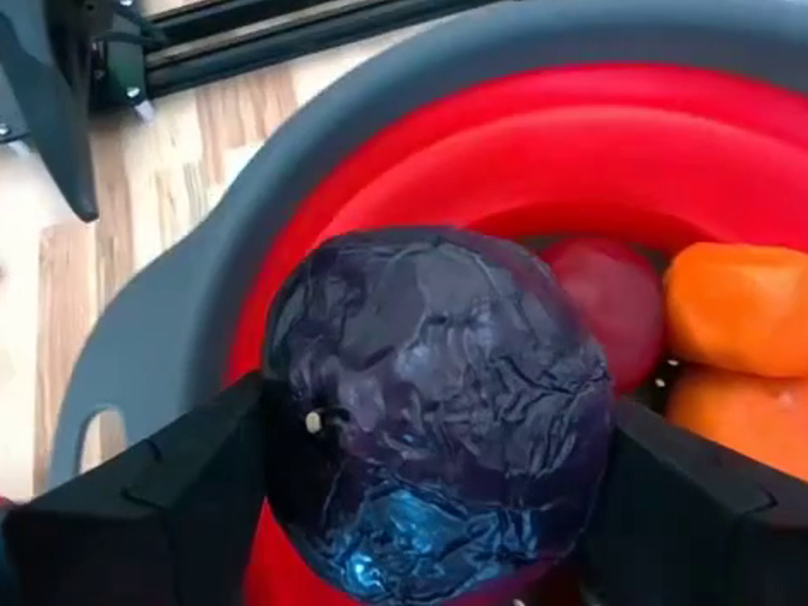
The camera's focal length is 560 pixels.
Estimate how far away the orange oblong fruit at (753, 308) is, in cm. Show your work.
Actual size ≈ 3.1 cm
Opposite edges: (748, 371), (758, 246)
Size in pixels = √((758 − 748)² + (371 − 246)²) = 125 px
Depth = focal length × actual size / size in pixels = 560 × 3.1 / 125 = 13.9 cm
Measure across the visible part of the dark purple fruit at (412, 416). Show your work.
Actual size ≈ 5.2 cm
Opposite edges: (271, 420), (609, 411)
Size in pixels = √((609 − 271)² + (420 − 411)²) = 338 px
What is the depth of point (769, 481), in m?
0.07
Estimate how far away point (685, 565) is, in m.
0.07
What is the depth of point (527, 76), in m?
0.15
